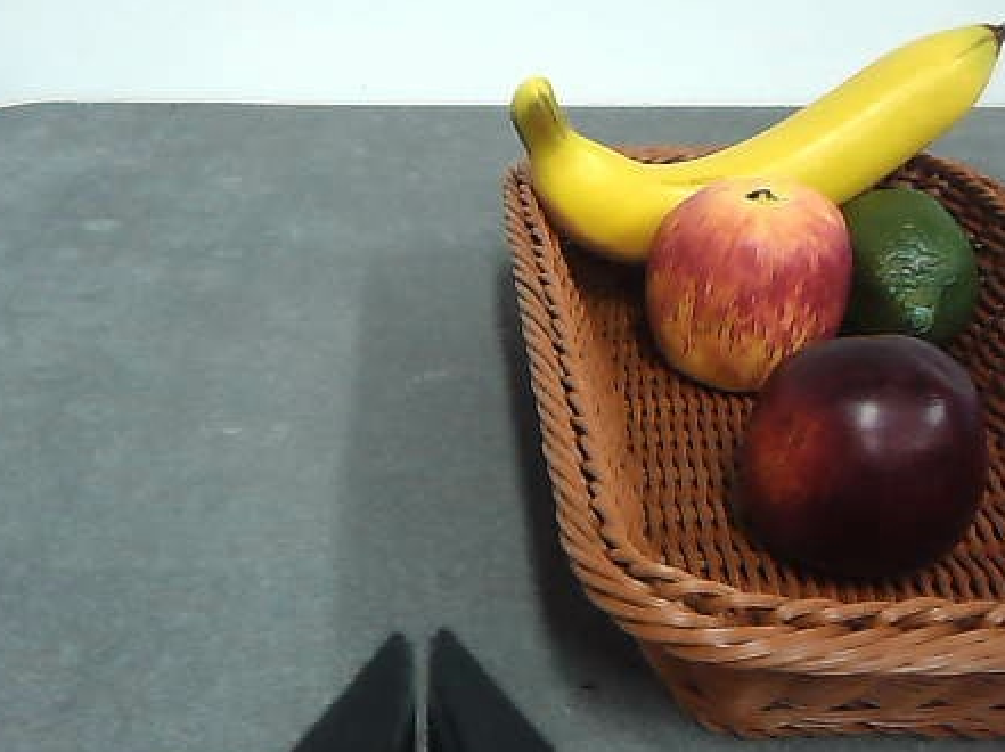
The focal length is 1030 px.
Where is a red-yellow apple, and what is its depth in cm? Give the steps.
Location: (746, 281)
Opposite edges: (748, 183), (748, 390)
Apparent size = 390 - 183 = 207 px
Actual size ≈ 7.1 cm
Depth = focal length × actual size / apparent size = 1030 × 7.1 / 207 = 35.3 cm
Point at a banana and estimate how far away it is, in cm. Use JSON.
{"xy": [771, 149], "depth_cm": 40.3}
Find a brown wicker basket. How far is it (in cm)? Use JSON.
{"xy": [771, 643], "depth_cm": 20.5}
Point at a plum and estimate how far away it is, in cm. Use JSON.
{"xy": [862, 450], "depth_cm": 26.4}
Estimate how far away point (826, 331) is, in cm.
35.5
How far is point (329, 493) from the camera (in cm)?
34.1
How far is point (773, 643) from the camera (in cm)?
20.5
